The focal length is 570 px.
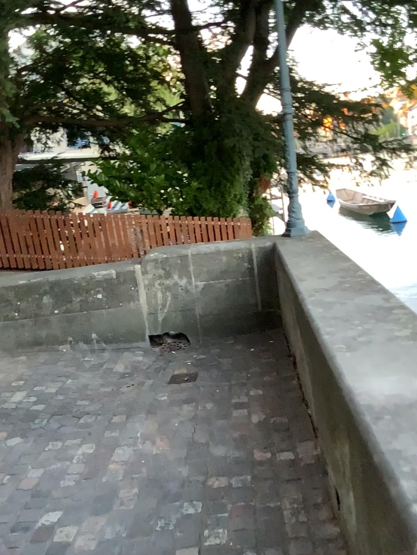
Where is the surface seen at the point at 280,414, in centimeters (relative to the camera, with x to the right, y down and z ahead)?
(42, 79, 328)

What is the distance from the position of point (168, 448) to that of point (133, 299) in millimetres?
2142

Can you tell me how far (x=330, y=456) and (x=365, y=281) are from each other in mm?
1036

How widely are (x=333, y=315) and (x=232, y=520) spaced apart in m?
0.95

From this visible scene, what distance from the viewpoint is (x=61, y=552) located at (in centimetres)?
224

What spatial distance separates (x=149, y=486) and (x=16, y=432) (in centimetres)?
114

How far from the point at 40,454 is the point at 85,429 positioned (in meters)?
0.32

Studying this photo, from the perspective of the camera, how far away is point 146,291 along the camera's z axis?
4961 millimetres

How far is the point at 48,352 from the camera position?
4.90 m

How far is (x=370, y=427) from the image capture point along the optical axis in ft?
4.91

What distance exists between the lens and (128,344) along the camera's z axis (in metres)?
4.98

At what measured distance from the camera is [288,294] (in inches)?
145

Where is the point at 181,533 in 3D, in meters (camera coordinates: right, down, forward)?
(-0.11, 1.02, 2.26)

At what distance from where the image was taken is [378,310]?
245 cm

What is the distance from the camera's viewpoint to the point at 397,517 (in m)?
1.16

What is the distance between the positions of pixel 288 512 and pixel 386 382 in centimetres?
89

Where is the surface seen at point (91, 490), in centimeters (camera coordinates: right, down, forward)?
(-55, 100, 266)

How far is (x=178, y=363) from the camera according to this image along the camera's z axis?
4399 millimetres
